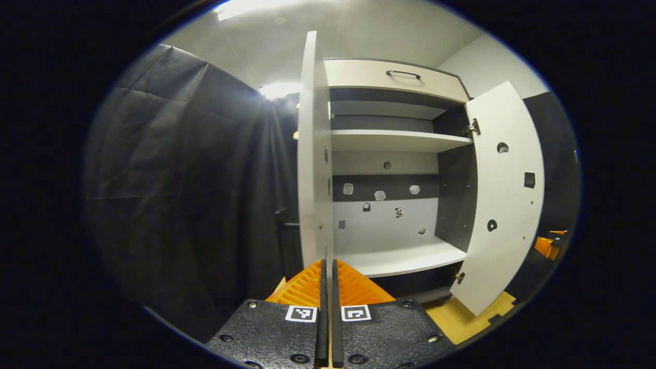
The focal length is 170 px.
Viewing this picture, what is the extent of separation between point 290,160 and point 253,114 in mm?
463

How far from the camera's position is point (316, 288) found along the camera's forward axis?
3.52 inches

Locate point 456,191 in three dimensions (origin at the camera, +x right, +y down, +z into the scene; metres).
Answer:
(0.505, 0.027, 0.519)

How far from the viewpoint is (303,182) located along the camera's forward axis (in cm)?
14.5

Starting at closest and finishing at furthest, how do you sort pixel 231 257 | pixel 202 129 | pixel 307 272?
pixel 307 272 → pixel 202 129 → pixel 231 257

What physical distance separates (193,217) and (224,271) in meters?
0.336

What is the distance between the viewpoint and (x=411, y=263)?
0.463 m

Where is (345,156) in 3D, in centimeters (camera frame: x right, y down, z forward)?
(7.4, -13.3, 68.6)

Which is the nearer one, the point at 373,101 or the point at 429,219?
the point at 373,101

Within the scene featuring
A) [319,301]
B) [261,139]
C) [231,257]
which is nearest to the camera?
[319,301]

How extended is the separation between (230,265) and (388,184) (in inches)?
33.56

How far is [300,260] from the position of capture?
1115 mm

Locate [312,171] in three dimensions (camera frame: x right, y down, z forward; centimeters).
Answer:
(-1.3, -1.3, 14.5)

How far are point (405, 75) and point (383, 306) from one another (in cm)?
61.4

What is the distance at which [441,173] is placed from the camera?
2.059ft

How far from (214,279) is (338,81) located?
3.161 feet

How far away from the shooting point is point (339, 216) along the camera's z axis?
0.691 metres

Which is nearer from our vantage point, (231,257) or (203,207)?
(203,207)

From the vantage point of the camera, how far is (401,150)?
627 mm

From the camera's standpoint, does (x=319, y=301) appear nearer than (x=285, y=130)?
Yes

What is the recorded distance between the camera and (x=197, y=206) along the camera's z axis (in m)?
0.487

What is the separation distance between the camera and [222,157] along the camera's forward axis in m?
0.641

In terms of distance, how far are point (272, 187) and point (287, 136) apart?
18.02 inches
